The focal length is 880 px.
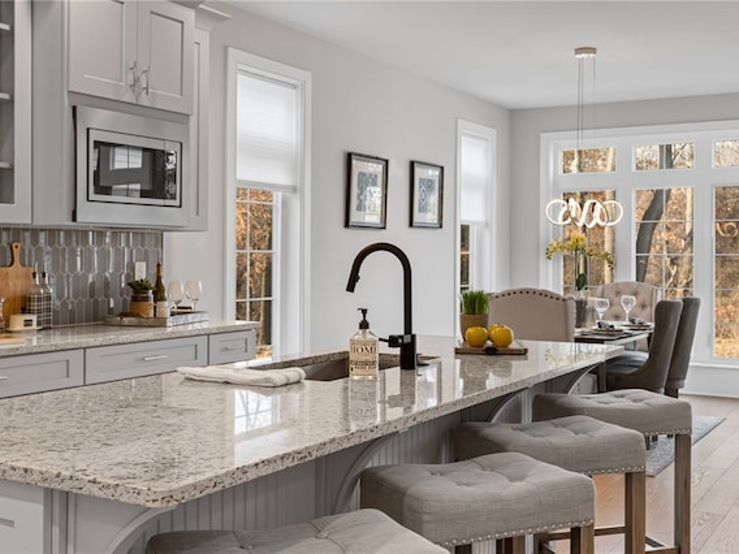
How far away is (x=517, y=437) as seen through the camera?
96.5 inches

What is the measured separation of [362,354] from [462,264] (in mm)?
5719

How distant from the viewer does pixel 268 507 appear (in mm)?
2006

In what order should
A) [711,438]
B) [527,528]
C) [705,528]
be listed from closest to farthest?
[527,528] < [705,528] < [711,438]

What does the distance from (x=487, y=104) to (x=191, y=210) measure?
4425 mm

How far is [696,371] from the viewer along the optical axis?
7.90 meters

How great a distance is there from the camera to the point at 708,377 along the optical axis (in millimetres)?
7856

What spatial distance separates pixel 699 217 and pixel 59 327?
19.3 feet

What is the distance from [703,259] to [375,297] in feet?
10.8

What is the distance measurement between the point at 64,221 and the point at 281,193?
2101 millimetres

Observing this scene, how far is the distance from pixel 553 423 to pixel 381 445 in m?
0.84

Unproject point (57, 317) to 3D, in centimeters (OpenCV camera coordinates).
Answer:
(-147, 19, 414)

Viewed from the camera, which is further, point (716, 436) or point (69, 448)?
point (716, 436)

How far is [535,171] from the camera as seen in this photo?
865cm

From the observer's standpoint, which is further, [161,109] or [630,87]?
[630,87]

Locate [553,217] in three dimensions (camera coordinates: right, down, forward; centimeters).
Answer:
(180, -58, 852)

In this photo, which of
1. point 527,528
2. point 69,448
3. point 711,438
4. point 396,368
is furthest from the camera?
point 711,438

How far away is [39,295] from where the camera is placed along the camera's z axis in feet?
12.8

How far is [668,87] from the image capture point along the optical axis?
749cm

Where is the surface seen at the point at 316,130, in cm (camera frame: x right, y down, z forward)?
(-35, -98, 584)

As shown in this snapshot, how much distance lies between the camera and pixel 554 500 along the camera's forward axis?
1.99m

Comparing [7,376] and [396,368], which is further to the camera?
[7,376]

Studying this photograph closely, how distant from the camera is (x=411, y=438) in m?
2.53
